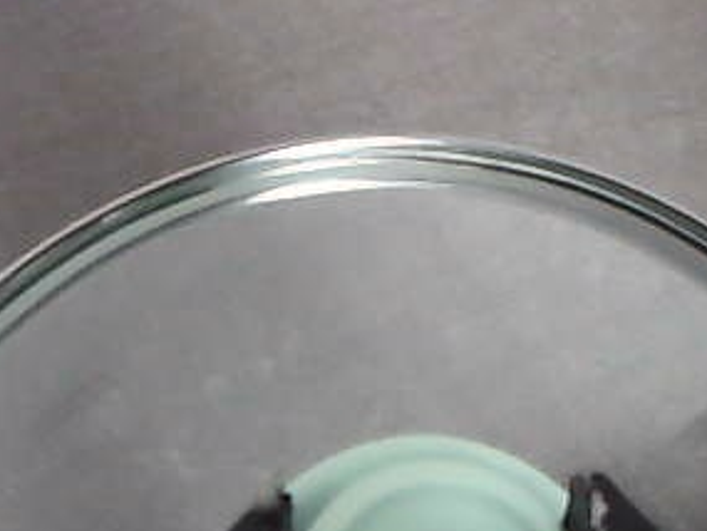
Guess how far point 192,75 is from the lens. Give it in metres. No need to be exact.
0.48m
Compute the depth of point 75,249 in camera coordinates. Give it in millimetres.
163mm
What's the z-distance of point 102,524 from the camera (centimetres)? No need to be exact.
38cm
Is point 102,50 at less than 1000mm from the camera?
Yes
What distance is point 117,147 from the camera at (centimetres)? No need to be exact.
46cm
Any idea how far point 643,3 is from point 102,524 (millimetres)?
319mm
